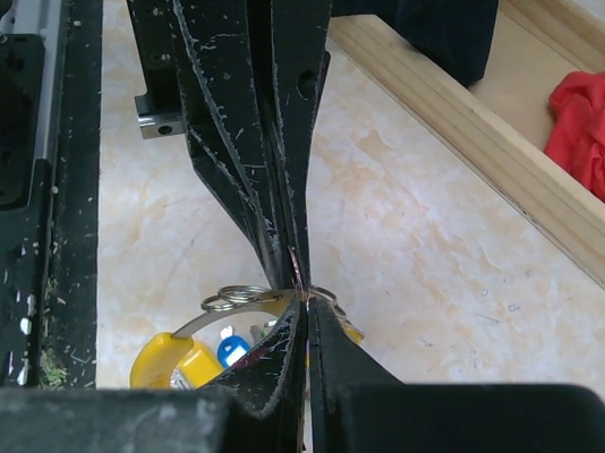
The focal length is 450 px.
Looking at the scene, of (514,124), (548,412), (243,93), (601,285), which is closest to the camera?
(548,412)

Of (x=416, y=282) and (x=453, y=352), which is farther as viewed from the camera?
(x=416, y=282)

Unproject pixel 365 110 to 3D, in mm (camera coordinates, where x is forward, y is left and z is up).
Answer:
(443, -63, 115)

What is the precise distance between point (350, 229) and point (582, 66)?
0.357 m

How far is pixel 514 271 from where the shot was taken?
1.180 ft

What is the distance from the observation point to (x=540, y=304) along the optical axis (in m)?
0.346

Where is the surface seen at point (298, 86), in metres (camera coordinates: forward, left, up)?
(0.150, 0.001, 0.046)

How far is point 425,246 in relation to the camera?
1.200 feet

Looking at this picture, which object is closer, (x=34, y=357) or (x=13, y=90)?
(x=34, y=357)

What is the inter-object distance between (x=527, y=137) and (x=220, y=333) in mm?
350

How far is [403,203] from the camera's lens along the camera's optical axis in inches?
15.24

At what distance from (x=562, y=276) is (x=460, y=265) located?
0.294 ft

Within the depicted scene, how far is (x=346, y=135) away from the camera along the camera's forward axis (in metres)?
0.423

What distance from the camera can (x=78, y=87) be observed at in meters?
0.441

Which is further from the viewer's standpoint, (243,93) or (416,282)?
(416,282)

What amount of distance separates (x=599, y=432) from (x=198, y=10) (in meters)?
0.131

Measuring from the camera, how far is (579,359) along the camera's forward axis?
0.324 meters

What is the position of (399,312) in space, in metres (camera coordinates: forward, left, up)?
(0.333, -0.074, -0.065)

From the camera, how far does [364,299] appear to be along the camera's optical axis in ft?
1.105

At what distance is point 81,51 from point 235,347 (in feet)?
1.166

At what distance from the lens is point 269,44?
13.9 centimetres

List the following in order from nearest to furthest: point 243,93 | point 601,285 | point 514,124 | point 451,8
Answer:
1. point 243,93
2. point 601,285
3. point 451,8
4. point 514,124

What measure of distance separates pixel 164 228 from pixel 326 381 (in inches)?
11.85
